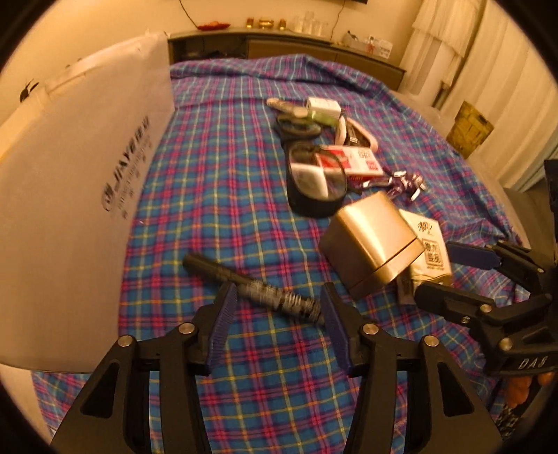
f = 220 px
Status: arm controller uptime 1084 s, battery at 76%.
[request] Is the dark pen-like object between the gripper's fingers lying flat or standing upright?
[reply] Lying flat
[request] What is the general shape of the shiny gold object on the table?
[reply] Boxy, with rounded edges
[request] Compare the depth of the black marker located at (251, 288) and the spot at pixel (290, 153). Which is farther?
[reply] the spot at pixel (290, 153)
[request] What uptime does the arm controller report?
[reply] The arm controller reports an uptime of 1084 s.
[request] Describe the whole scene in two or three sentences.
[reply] A table covered with a plaid cloth holds a dark pen-like object, a shiny gold box-like item and a cluster of other small things. Black gripper fingers reach in from the bottom, another black gripper is at the right, and a large pale box-like object stands on the left. Behind the table are a counter with small items on it and a light curtain.
